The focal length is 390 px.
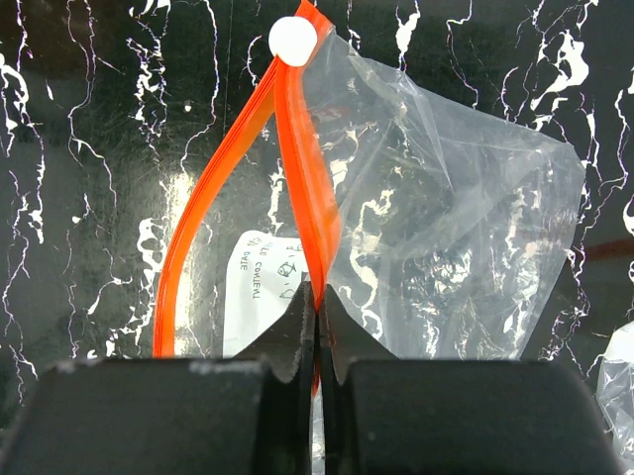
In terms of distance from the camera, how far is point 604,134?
11.61 inches

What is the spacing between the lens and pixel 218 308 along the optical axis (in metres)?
0.320

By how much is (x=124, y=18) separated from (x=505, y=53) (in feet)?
0.914

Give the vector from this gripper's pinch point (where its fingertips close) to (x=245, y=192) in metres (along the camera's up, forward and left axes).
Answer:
(0.058, 0.152, 0.057)

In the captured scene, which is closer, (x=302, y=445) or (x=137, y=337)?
(x=302, y=445)

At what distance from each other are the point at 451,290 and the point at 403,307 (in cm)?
4.3

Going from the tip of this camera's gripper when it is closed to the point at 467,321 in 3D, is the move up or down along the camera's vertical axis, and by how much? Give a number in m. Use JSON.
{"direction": "down", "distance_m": 0.049}

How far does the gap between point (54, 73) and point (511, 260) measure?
382 mm

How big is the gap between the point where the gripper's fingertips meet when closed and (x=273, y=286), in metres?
0.174

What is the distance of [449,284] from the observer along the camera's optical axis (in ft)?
1.077

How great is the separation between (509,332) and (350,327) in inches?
11.13

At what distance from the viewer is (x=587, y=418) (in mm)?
31

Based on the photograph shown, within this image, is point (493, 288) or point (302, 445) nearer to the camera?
point (302, 445)

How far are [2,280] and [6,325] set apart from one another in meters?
0.039

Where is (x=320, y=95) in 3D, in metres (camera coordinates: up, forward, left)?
(0.116, 0.306, 0.000)

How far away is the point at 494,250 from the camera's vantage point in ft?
1.046

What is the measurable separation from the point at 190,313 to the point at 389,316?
0.551 ft

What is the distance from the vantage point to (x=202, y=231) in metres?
0.308

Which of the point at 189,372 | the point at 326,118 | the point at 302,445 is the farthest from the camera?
the point at 326,118

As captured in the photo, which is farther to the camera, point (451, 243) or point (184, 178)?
point (451, 243)

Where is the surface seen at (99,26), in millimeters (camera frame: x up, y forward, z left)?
(156, 277, 160)

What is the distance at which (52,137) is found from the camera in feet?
0.957

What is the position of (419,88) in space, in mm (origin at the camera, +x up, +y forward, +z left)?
(115, 289, -74)

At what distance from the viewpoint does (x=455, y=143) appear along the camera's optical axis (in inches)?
12.01

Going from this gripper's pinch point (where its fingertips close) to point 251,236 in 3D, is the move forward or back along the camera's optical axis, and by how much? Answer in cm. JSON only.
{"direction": "forward", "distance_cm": 15.9}

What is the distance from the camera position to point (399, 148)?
0.309 meters

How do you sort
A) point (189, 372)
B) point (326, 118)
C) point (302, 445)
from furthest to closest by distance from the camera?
point (326, 118) > point (302, 445) > point (189, 372)
